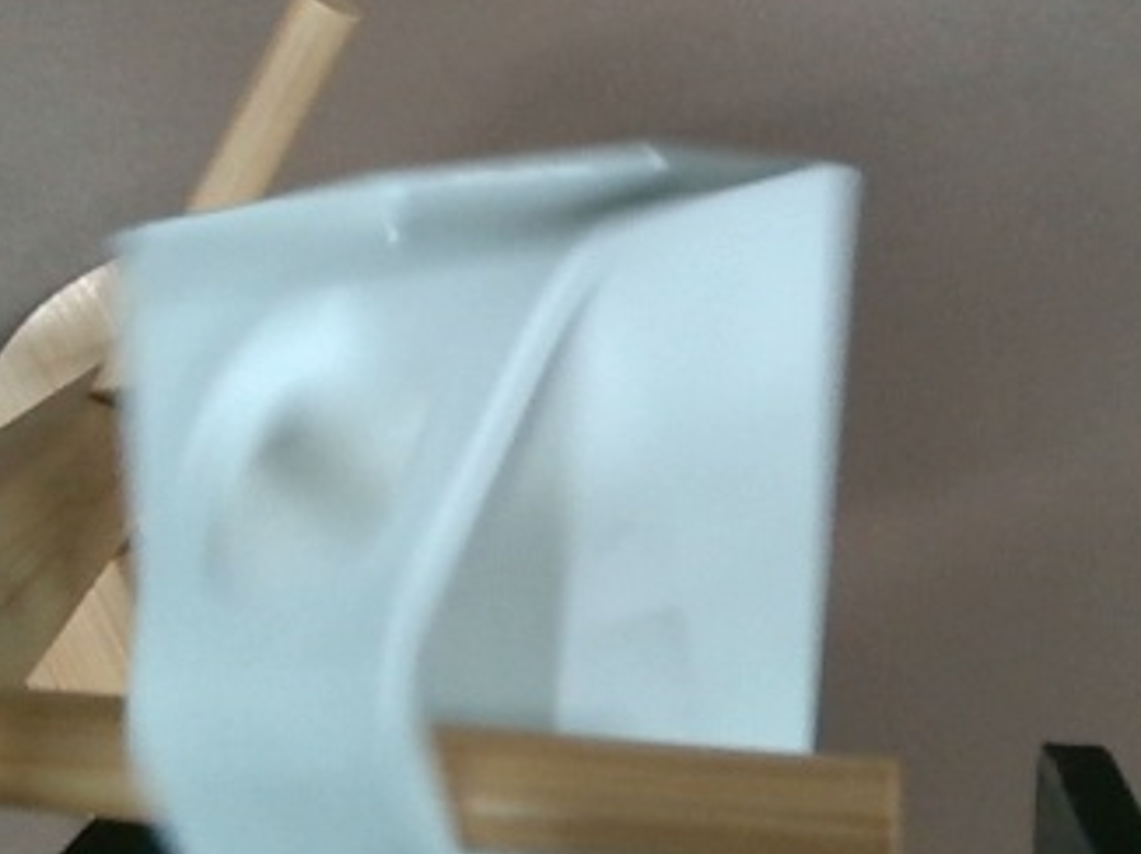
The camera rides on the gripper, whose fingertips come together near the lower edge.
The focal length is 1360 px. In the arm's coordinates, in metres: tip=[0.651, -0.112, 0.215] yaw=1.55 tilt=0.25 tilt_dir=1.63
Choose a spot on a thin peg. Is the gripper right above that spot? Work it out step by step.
Thin peg: at (673, 799)
Spot straight below the gripper: (636, 825)
Error right in the image ≈ -0.008 m (measured parallel to the ground, though from here the point appears right of the landing spot)
Error up in the image ≈ 0.028 m
Image right, in the arm's axes = (cos(yaw), sin(yaw)) = (cos(1.55), sin(1.55)) = (0.021, 1.000)
Image up, in the arm's axes = (-sin(yaw), cos(yaw)) = (-1.000, 0.021)
Move = error right · image right + error up · image up = -0.008 · (0.021, 1.000) + 0.028 · (-1.000, 0.021) = (-0.028, -0.007) m
Target = tip + move = (0.651, -0.112) + (-0.028, -0.007) = (0.623, -0.119) m
Length of the move = √((-0.028)² + (-0.007)²) = 0.029 m
Lined up (within 0.02 m)? 0.029 ≥ 0.02, so no
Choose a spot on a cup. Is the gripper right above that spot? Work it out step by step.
Cup: at (610, 474)
Spot straight below the gripper: (636, 825)
Error right in the image ≈ -0.008 m
Error up in the image ≈ 0.050 m
Image right, in the arm's axes = (cos(yaw), sin(yaw)) = (cos(1.55), sin(1.55)) = (0.021, 1.000)
Image up, in the arm's axes = (-sin(yaw), cos(yaw)) = (-1.000, 0.021)
Move = error right · image right + error up · image up = -0.008 · (0.021, 1.000) + 0.050 · (-1.000, 0.021) = (-0.050, -0.007) m
Target = tip + move = (0.651, -0.112) + (-0.050, -0.007) = (0.601, -0.119) m
Length of the move = √((-0.050)² + (-0.007)²) = 0.050 m
Lined up (within 0.02 m)? 0.050 ≥ 0.02, so no
